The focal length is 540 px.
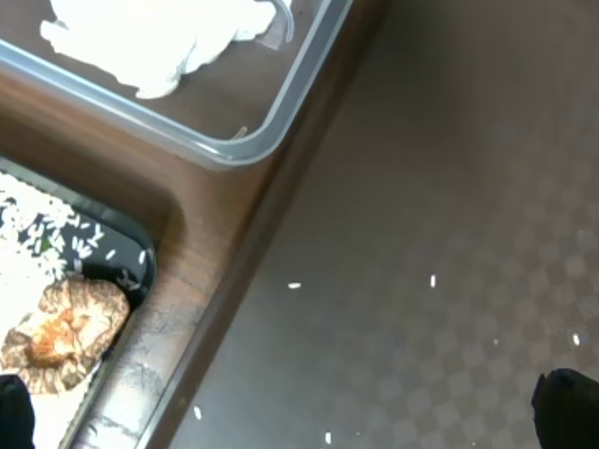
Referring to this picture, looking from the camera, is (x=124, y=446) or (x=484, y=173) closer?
(x=124, y=446)

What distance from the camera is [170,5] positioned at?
0.851 ft

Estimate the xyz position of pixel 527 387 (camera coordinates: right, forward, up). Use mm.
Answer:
(124, 295, -89)

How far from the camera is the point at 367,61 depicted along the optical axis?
0.295 meters

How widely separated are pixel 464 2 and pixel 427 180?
0.353ft

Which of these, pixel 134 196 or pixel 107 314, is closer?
pixel 107 314

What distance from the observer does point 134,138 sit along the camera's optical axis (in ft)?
0.908

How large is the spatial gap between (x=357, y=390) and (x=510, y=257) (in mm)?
112

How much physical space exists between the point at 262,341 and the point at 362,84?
14.8 centimetres

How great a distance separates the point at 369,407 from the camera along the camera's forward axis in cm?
28.2

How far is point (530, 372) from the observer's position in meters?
0.296

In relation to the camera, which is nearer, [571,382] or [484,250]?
[571,382]

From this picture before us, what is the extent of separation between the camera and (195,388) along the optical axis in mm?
269

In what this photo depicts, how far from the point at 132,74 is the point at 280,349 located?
156 mm

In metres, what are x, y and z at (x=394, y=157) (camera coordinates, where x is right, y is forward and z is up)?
(0.051, 0.293, 0.037)

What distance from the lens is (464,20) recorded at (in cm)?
30.6

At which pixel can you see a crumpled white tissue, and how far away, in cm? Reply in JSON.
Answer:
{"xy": [158, 35], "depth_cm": 25.6}

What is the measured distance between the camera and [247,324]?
0.905ft
